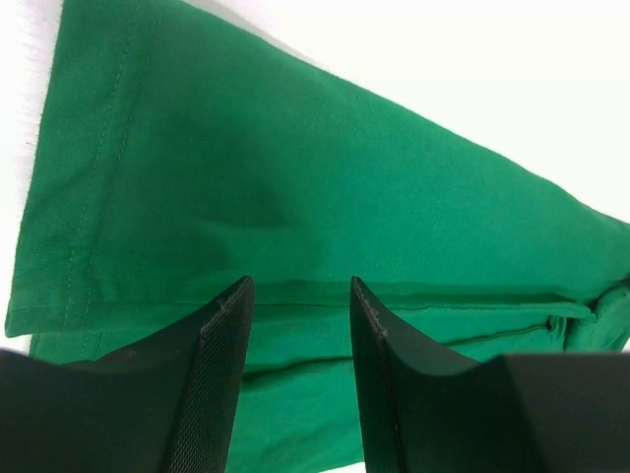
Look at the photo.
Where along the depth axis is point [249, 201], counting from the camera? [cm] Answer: 14
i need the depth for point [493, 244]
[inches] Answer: 9
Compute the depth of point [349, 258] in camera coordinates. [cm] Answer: 18
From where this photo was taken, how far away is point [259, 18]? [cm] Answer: 12
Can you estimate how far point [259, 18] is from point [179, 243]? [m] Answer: 0.08
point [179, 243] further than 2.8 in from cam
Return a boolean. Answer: true
